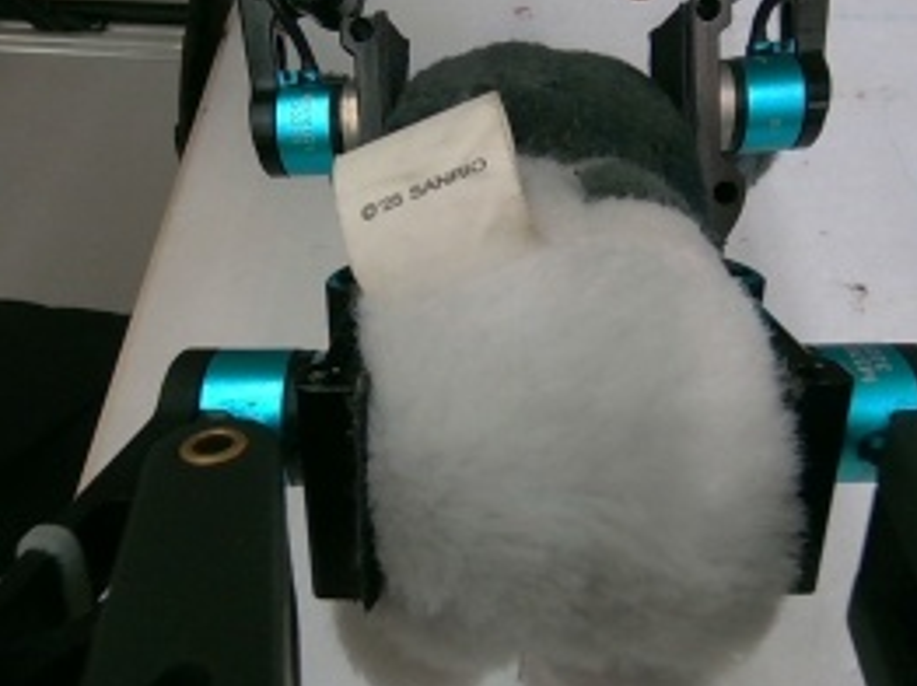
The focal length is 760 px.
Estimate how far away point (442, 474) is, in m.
0.063
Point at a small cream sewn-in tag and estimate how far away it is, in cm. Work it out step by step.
Pixel: (428, 197)
Edge pixels: (344, 235), (517, 170)
Size in the image = √((517 - 344)² + (235 - 170)²) = 185 px
True size ≈ 1.6 cm
Depth = focal length · true size / size in the image = 760 · 1.6 / 185 = 6.6 cm
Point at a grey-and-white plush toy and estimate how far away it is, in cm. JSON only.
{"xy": [586, 456], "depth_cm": 6.2}
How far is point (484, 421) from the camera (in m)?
0.063
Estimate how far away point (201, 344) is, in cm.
26.2
